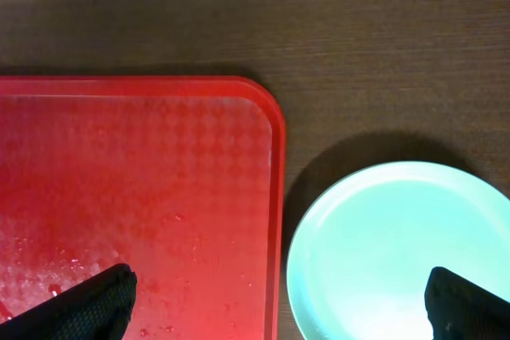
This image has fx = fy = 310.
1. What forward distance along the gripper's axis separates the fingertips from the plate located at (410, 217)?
about 0.138 meters
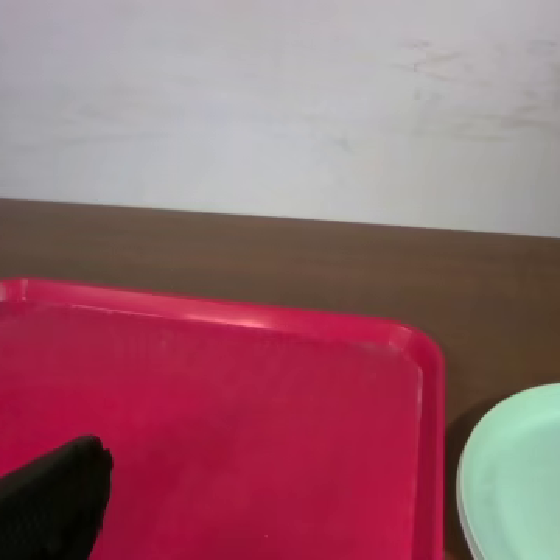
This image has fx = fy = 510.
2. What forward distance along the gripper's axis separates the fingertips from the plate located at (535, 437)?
about 0.169 meters
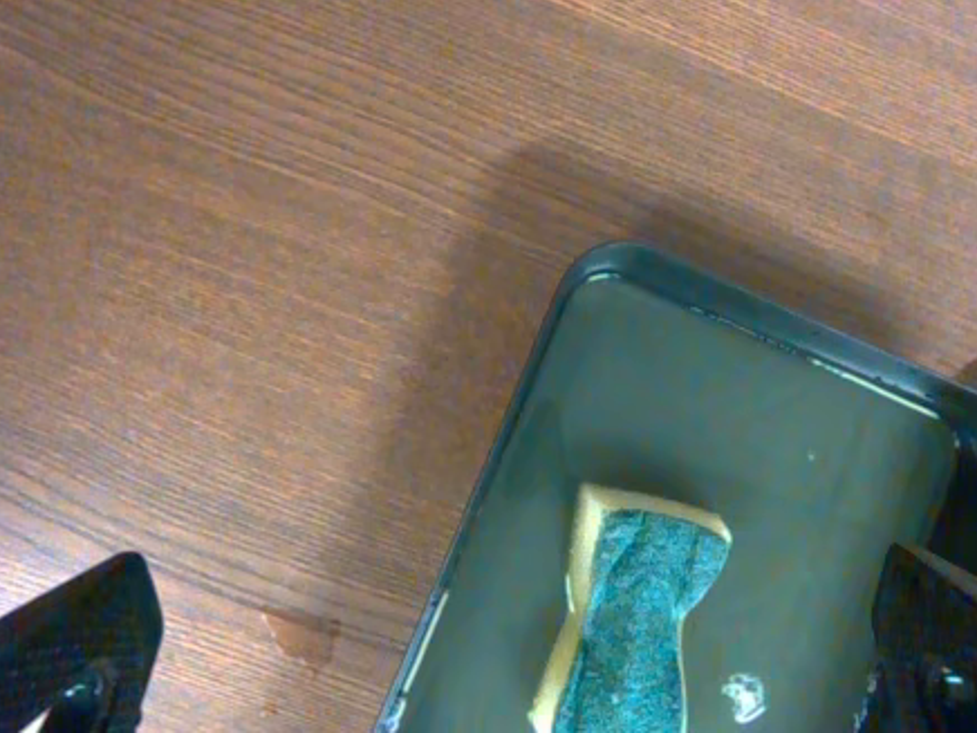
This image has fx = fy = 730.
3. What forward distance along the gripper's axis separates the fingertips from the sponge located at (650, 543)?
about 0.130 meters
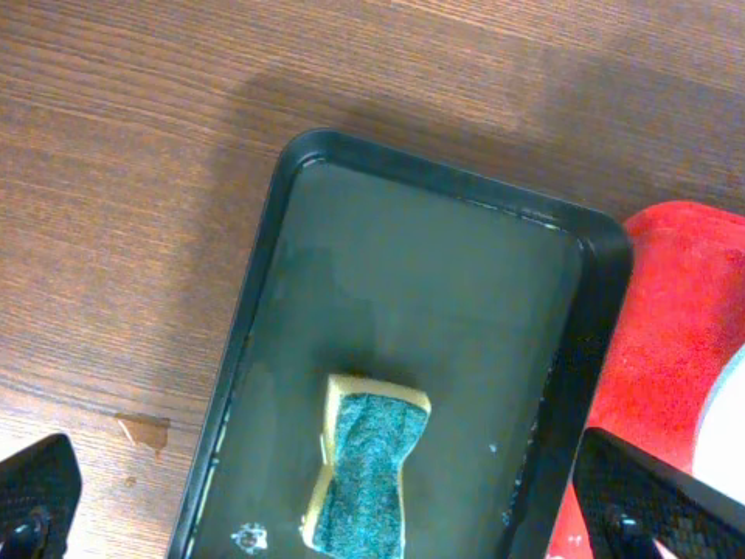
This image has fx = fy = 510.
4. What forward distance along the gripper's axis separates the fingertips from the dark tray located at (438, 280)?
about 0.191 meters
